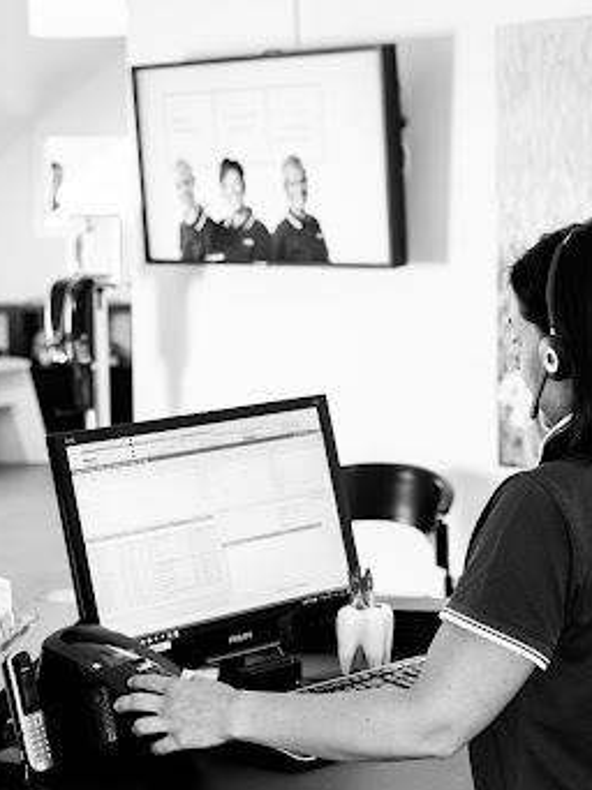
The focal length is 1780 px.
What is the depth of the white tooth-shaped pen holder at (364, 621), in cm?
283.4
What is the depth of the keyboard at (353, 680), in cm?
271.3
